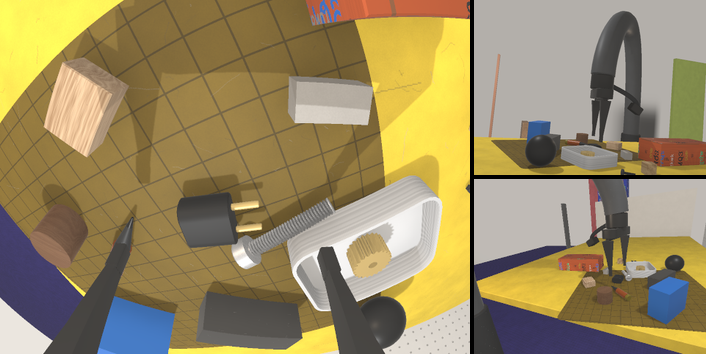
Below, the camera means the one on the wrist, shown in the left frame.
**Question:** I need the actual distance from the tray at pixel (362, 216) to the gear at pixel (368, 254), not the on-screen one. [centimeters]
**Answer:** Around 3.9 cm, point to point.

**Question:** Camera distance of the tray at pixel (362, 216)? [centimeters]
**Answer:** About 14.3 cm from the camera.

**Question:** Figure out whether the cylinder at pixel (60, 235) or the block at pixel (329, 100) is nearer the camera.
**Answer:** The block sits closer.

**Question:** how far the block at pixel (329, 100) from the charger at pixel (212, 220)
[centimeters]
**Answer:** Straight line: 9.1 cm.

**Question:** Of the two, point (339, 125) and the gear at pixel (368, 254), which is closest to the camera?
**Answer:** Point (339, 125), it seems.

**Question:** is the camera less than 20 cm away from the charger at pixel (212, 220)
True or false?
**Answer:** true

**Question:** The cylinder at pixel (60, 235) to the bolt at pixel (282, 233), how far? [centimeters]
**Answer:** My estimate is 16.5 cm.

**Question:** What depth does the camera see the bolt at pixel (282, 233) at? [centimeters]
**Answer:** Approximately 15.3 cm.

